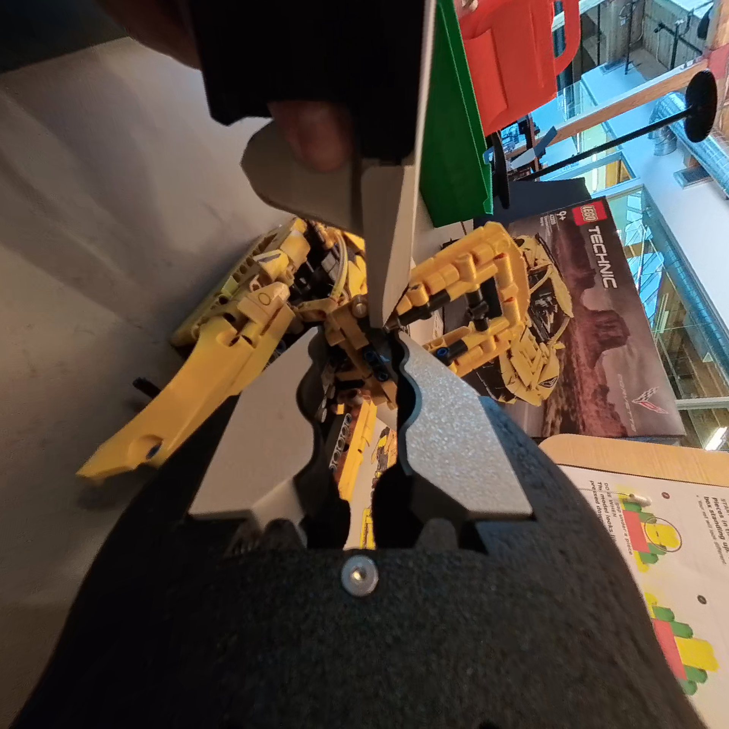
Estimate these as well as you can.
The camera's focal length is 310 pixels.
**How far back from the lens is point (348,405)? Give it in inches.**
Its depth is about 7.4 inches.

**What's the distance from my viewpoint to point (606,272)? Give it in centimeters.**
I'd say 43.9 centimeters.

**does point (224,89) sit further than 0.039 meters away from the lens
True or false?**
true

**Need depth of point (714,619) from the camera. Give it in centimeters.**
Roughly 25.9 centimeters.

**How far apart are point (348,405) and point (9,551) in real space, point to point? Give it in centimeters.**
Roughly 14.0 centimeters.

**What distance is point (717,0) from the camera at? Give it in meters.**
3.213 meters.

